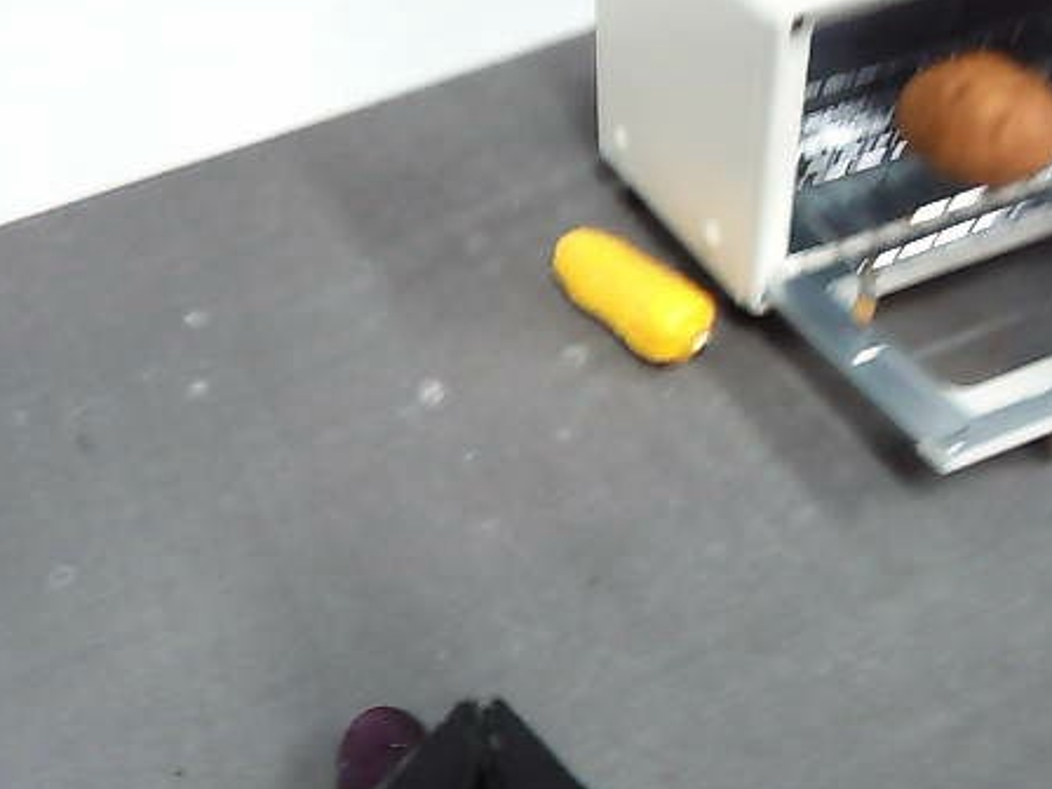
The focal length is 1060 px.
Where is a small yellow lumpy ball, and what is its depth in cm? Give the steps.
Location: (637, 297)
Opposite edges: (609, 329), (652, 259)
Span in pixels = sqrt((652 - 609)^2 + (329 - 259)^2) = 82 px
Real span: about 4.7 cm
Distance from the camera = focal length * real span / span in pixels = 1060 * 4.7 / 82 = 60.8 cm
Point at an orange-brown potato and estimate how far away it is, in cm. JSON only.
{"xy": [982, 118], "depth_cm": 53.4}
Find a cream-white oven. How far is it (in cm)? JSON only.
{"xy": [696, 97], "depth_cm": 57.7}
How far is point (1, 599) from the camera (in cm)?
57.1
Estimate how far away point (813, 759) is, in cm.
45.5
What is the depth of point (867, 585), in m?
0.507
